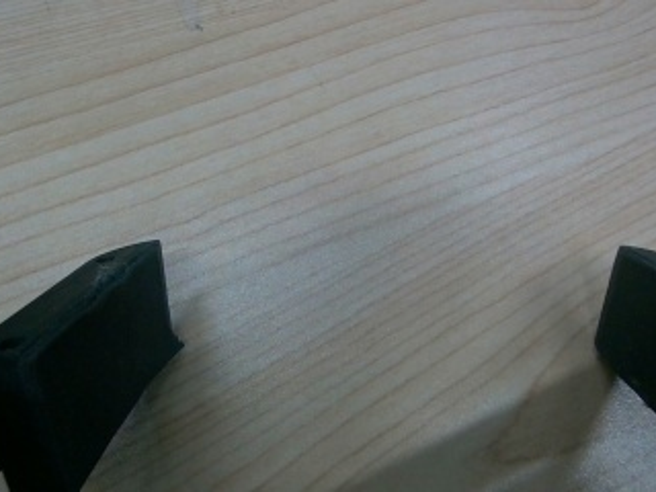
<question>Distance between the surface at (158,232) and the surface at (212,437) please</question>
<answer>Approx. 4.9 cm.</answer>
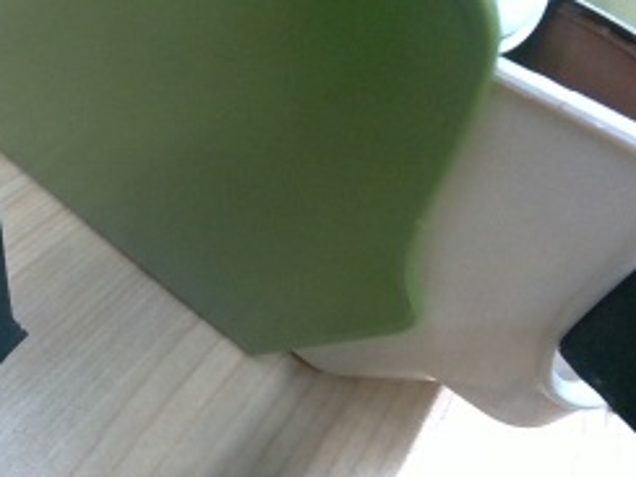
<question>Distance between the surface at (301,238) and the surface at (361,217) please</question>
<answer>Approx. 1.8 cm.</answer>
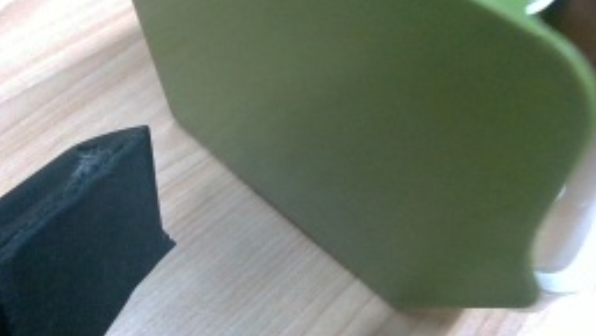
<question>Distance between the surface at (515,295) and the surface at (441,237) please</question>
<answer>Approx. 2.1 cm.</answer>
